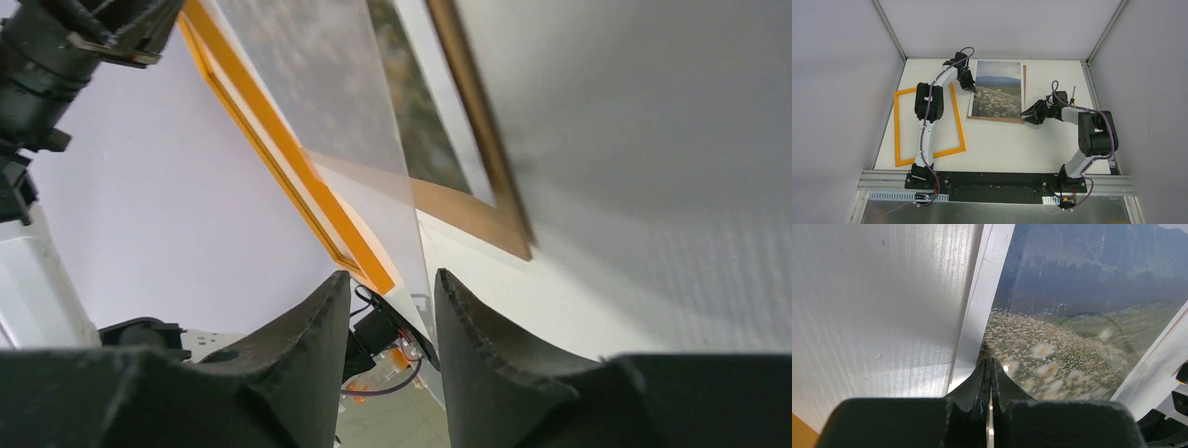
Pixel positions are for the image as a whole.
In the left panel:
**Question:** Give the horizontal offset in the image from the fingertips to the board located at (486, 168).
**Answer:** Right: 3.1 centimetres.

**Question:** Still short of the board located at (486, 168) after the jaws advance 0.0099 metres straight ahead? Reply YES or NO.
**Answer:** YES.

